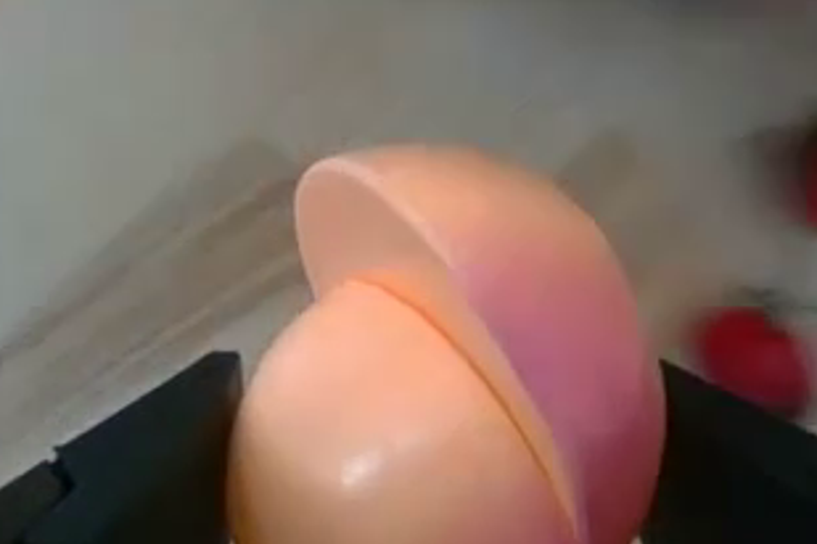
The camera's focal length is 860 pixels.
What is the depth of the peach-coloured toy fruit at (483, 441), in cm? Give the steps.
Actual size ≈ 4.2 cm
Opposite edges: (248, 397), (653, 473)
Size in the image = sqrt((653 - 248)^2 + (473 - 397)^2) = 412 px
Depth = focal length * actual size / size in the image = 860 * 4.2 / 412 = 8.8 cm
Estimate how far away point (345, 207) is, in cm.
9.5
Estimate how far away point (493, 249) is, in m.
0.08
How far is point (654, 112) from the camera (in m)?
0.15
